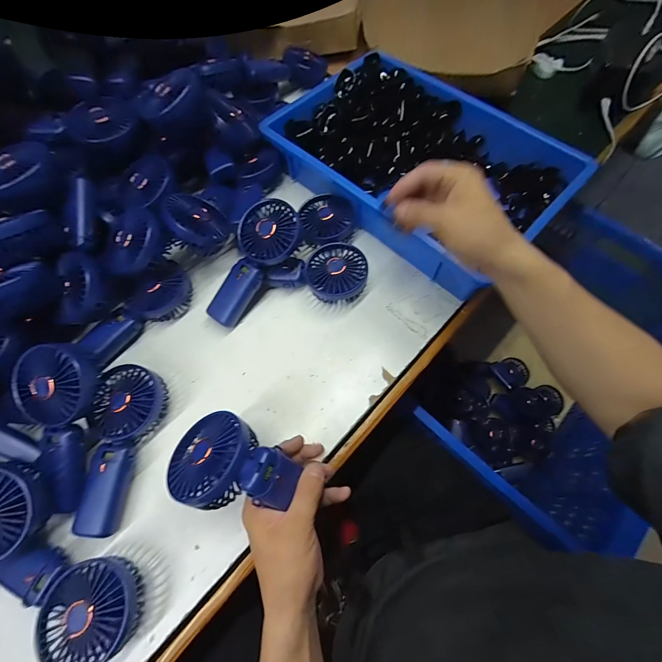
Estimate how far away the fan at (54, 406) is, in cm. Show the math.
Opposite edges: (79, 348), (57, 511)
Real size ~ 18.0 cm
Size in pixels = sqrt((79 - 57)**2 + (511 - 348)**2) = 164 px
Focal length ~ 330 px
Depth = focal length * real size / size in pixels = 330 * 18.0 / 164 = 36.2 cm
